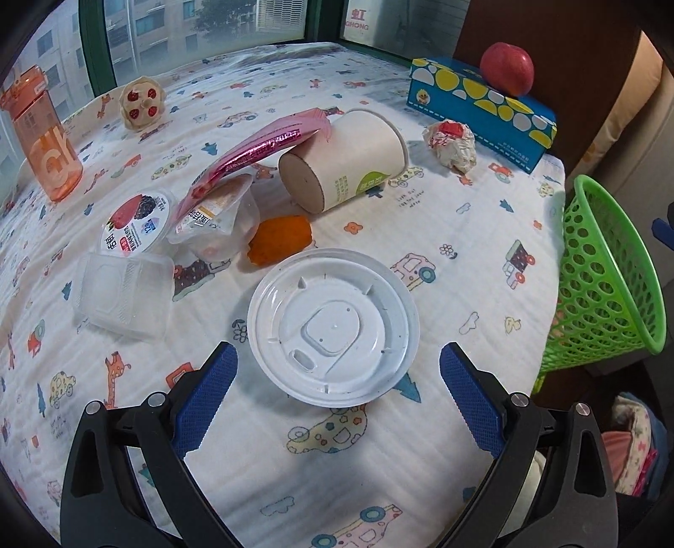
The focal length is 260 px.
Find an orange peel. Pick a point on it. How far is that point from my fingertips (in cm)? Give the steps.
Where the fingertips would meet: at (338, 340), depth ~ 13.1 cm
Orange peel: at (280, 238), depth ~ 16.6 cm
Forward = object depth - fingertip depth = 16.6 - 13.1 = 3.5 cm
Right of the fingertips ~ -3.8 cm
Down from the fingertips ~ -5.7 cm
Straight-line distance = sqrt(forward**2 + right**2 + down**2) = sqrt(3.5**2 + (-3.8)**2 + (-5.7)**2) = 7.7 cm
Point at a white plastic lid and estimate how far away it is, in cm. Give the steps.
Location: (333, 325)
Opposite edges: (247, 327), (419, 327)
Size in the image = 419 - 247 = 172 px
Physical size ~ 9.8 cm
Distance from the camera = focal length * physical size / size in the image = 260 * 9.8 / 172 = 14.8 cm
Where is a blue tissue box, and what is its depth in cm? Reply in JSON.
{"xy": [480, 101], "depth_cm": 25.2}
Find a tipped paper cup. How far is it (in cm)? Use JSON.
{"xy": [346, 169], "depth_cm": 17.0}
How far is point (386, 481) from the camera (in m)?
0.107
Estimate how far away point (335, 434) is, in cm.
12.3
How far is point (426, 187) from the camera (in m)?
0.233
